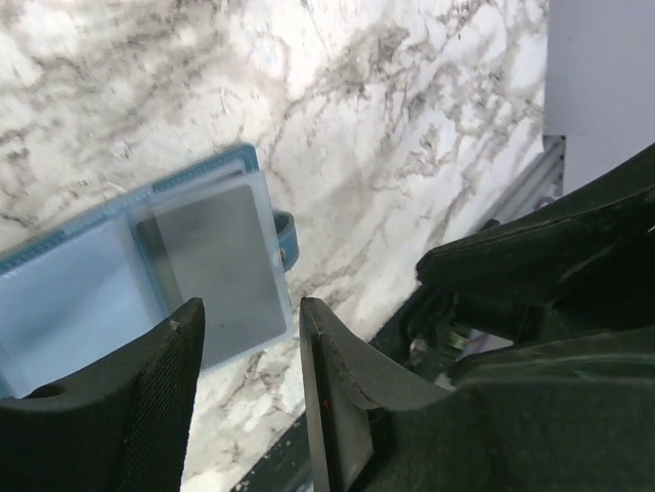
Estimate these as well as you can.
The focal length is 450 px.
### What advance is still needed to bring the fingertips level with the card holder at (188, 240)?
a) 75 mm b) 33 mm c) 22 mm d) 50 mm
d) 50 mm

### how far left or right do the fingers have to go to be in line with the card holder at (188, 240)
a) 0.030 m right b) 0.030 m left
b) 0.030 m left

